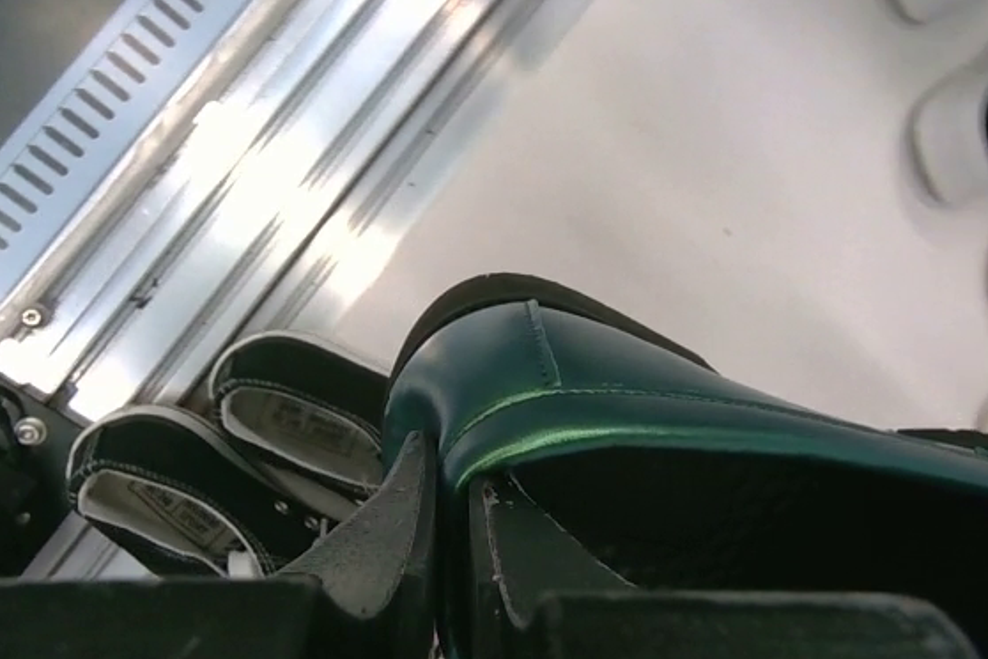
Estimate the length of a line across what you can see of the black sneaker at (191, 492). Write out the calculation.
Actual span ≈ 6.3 cm
Endpoints: (134, 556), (232, 449)
Span in the image = sqrt((232 - 134)^2 + (556 - 449)^2) = 145 px
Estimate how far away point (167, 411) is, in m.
0.32
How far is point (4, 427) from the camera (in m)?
0.31
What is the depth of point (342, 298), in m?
0.36
